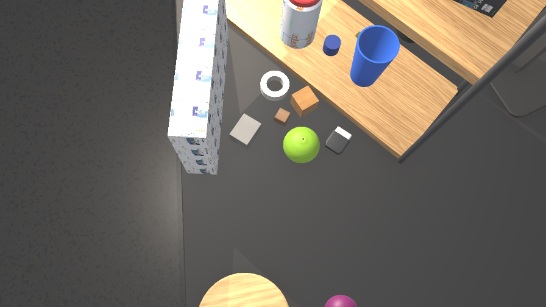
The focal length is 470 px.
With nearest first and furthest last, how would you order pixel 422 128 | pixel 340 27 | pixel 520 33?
pixel 520 33
pixel 422 128
pixel 340 27

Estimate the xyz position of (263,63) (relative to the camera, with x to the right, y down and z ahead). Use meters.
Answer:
(-0.018, -0.176, 0.912)

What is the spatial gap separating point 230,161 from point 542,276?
0.579 metres

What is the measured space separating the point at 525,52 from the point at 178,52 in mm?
630

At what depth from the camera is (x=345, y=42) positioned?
2.993ft

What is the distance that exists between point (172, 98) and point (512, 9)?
457 millimetres

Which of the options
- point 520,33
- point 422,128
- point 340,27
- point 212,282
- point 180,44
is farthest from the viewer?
point 340,27

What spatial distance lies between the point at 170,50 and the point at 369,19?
42.90 inches

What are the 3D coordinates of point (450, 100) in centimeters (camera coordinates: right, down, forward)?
(33.3, -10.0, 88.4)

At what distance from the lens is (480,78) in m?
0.546

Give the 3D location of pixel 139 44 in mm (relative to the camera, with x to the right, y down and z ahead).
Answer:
(-525, -429, 1854)

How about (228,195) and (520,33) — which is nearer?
(520,33)

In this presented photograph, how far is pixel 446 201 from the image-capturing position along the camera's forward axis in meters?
0.844

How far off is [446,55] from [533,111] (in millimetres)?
443

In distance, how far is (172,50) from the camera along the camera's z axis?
1.851 meters

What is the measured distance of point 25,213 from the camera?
164.4cm

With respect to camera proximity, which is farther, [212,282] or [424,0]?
[212,282]

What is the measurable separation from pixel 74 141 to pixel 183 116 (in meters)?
1.229

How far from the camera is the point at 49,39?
1.846 m

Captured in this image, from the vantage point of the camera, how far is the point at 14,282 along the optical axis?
1575mm

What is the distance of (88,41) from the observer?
72.86 inches

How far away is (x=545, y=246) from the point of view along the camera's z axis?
2.713ft
